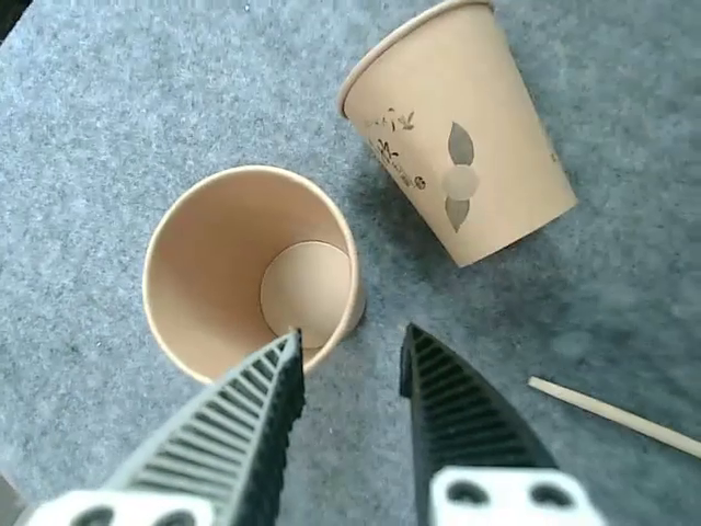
Operator: What's the distance to the upright cup @ x=253, y=269 from the camera position?
Robot: 23.1 centimetres.
Operator: Which one is more in the foreground, point x=215, y=111 or point x=658, y=100?
Robot: Point x=658, y=100.
Operator: I need to know: is point x=263, y=265 over 45 centimetres from the camera? True or false?
Robot: False.
Operator: How far does the upright cup @ x=253, y=269 sit from point x=483, y=476?
Robot: 17.1 centimetres.
Operator: How far back from the lens is point x=483, y=476?
Robot: 7.7 centimetres.
Operator: I'm wondering how far point x=467, y=86 is from point x=215, y=111.
Robot: 14.5 centimetres.
Operator: Point x=467, y=86 — depth?
Robot: 17.0 centimetres.
